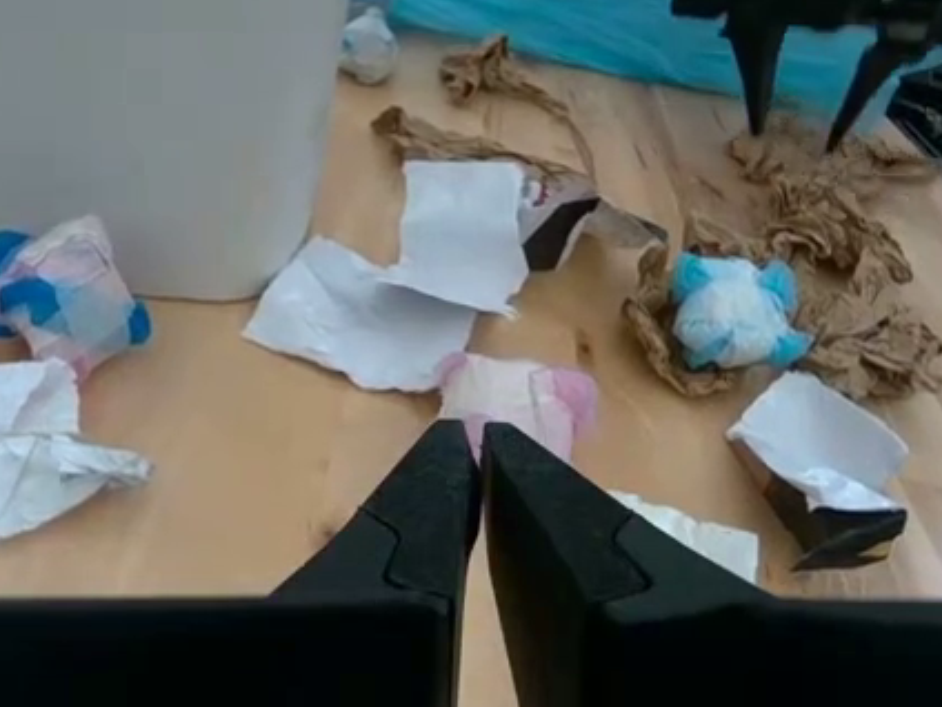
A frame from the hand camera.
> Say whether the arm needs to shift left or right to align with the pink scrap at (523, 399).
right
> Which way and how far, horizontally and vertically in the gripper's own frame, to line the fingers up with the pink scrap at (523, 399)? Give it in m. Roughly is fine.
right by 0.02 m / down by 0.04 m
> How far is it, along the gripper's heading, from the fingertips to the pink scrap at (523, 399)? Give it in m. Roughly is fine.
about 0.12 m
